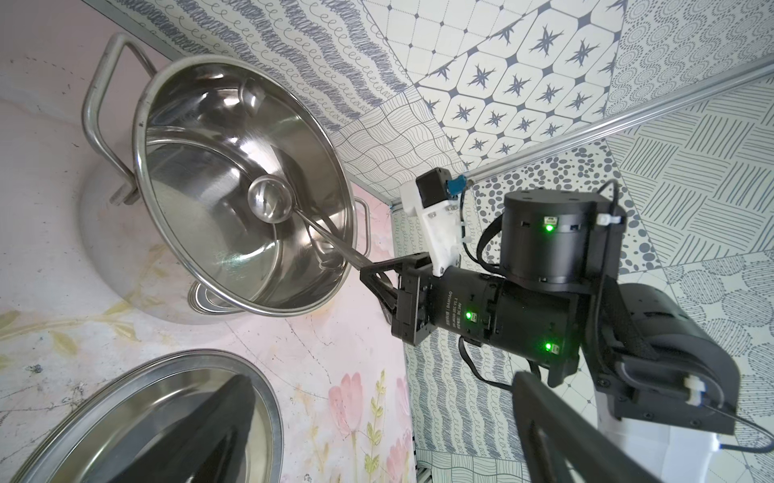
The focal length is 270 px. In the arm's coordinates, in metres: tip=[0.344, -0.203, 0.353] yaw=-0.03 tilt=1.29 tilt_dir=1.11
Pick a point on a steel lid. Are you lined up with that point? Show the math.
Steel lid: at (127, 415)
Going straight down, the gripper lands at: (85, 415)
Offset right in the image ≈ 0.031 m
Offset up in the image ≈ 0.002 m
Image right, in the arm's axes = (cos(yaw), sin(yaw)) = (cos(-0.03), sin(-0.03)) = (1.000, -0.030)
Image up, in the arm's axes = (-sin(yaw), cos(yaw)) = (0.030, 1.000)
Move = offset right × image right + offset up × image up = 0.031 × (1.000, -0.030) + 0.002 × (0.030, 1.000) = (0.031, 0.001) m
Goal = tip + move = (0.344, -0.203) + (0.031, 0.001) = (0.375, -0.202) m
Length of the move = √(0.031² + 0.001²) = 0.031 m
Lined up (within 0.02 m)? 0.031 ≥ 0.02, so no
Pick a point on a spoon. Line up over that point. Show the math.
Spoon: at (275, 188)
Going straight down, the gripper lands at: (85, 415)
Offset right in the image ≈ 0.088 m
Offset up in the image ≈ 0.306 m
Image right, in the arm's axes = (cos(yaw), sin(yaw)) = (cos(-0.03), sin(-0.03)) = (1.000, -0.030)
Image up, in the arm's axes = (-sin(yaw), cos(yaw)) = (0.030, 1.000)
Move = offset right × image right + offset up × image up = 0.088 × (1.000, -0.030) + 0.306 × (0.030, 1.000) = (0.097, 0.303) m
Goal = tip + move = (0.344, -0.203) + (0.097, 0.303) = (0.441, 0.100) m
Length of the move = √(0.097² + 0.303²) = 0.318 m
Lined up before the move (within 0.02 m)? 0.318 ≥ 0.02, so no
